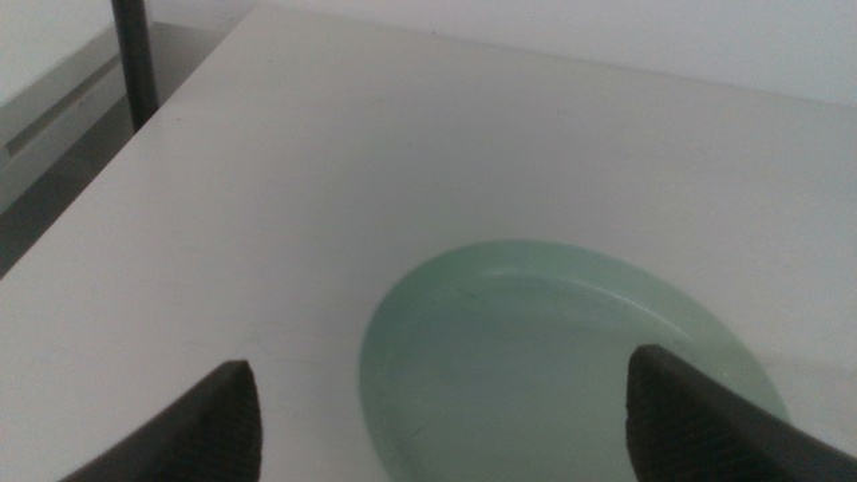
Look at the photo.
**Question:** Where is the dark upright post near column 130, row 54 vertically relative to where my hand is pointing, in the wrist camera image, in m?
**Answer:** 0.040 metres up

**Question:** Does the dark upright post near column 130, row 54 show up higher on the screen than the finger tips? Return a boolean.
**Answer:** true

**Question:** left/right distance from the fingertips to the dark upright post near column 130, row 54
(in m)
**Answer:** 0.181 metres to the left

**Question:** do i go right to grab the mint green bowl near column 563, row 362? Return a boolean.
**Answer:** true

